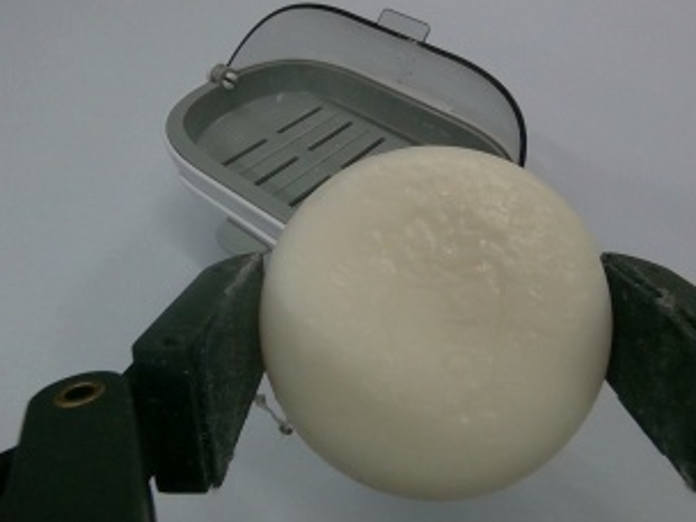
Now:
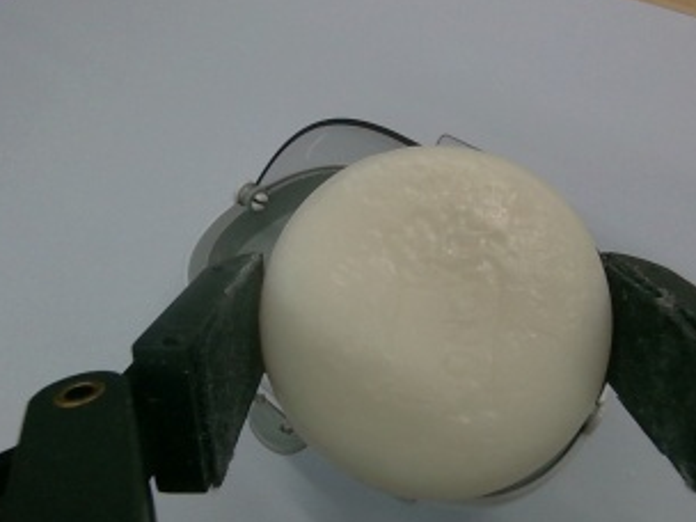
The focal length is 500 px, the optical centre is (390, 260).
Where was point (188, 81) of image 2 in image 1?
[168, 15]
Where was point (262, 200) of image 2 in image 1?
[232, 79]
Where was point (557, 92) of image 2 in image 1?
[501, 21]
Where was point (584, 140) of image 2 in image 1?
[523, 58]
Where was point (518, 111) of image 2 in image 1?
[466, 35]
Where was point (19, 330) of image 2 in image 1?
[7, 222]
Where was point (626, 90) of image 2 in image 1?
[561, 18]
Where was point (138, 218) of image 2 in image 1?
[120, 128]
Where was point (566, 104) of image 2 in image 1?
[509, 30]
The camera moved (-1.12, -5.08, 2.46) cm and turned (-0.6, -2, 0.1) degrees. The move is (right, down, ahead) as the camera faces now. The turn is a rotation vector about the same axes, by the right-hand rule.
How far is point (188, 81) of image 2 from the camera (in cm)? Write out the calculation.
Match in image 1: (168, 15)
Lens distortion: small
Corrected for the turn = (168, 15) rotated by (0.6, 2, -0.1) degrees = (187, 13)
Shift in y = 13 - 81 = -68 px
Pixels from centre = 13 - 260 = -247 px
Depth = (focal length * move down - pixels from centre * move ahead) / shift = (500 * (-5.08) - (-247) * 2.46) / (-68) = (-2540 - (-607.62)) / (-68) = -1932.38 / (-68) = 28.4 cm
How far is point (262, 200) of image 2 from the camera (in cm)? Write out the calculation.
Match in image 1: (232, 79)
Lens distortion: small
Corrected for the turn = (232, 79) rotated by (0.6, 2, -0.1) degrees = (250, 75)
Shift in y = 75 - 200 = -125 px
Pixels from centre = 75 - 260 = -185 px
Depth = (focal length * move down - pixels from centre * move ahead) / shift = (500 * (-5.08) - (-185) * 2.46) / (-125) = (-2540 - (-455.1)) / (-125) = -2084.9 / (-125) = 16.7 cm
